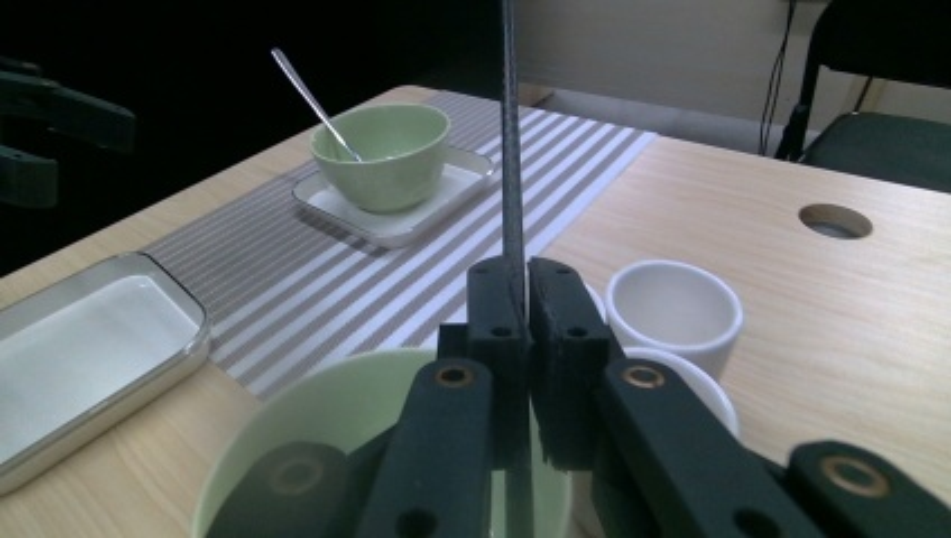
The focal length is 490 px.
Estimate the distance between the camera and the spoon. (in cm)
44.0
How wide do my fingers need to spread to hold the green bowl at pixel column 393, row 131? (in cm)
10.5
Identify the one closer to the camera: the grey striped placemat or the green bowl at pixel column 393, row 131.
grey striped placemat
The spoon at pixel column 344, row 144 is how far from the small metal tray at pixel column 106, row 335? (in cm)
23.5
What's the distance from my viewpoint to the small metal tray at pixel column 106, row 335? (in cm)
34.1
